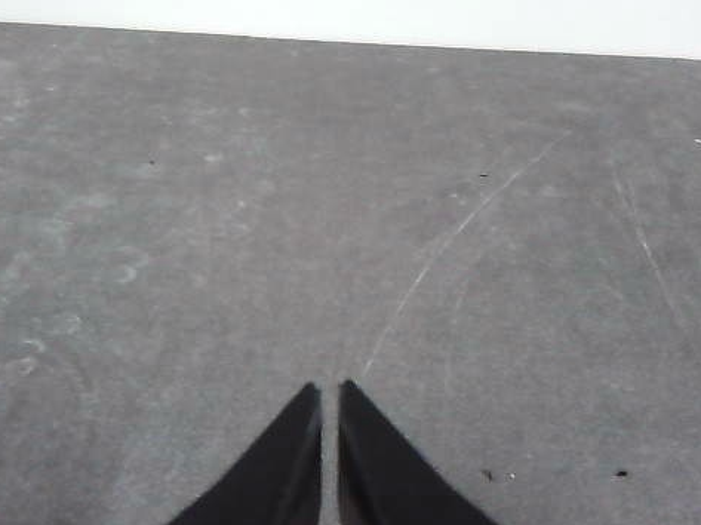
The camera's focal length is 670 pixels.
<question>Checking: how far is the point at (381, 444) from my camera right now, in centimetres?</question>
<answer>9.7 centimetres</answer>
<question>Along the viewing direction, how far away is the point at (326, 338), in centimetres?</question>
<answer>31.2 centimetres</answer>
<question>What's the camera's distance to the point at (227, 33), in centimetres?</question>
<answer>66.4 centimetres</answer>
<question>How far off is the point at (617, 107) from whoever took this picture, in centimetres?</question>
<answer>59.2 centimetres</answer>
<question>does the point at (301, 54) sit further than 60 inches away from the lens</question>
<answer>no</answer>
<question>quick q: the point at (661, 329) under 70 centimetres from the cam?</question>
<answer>yes</answer>
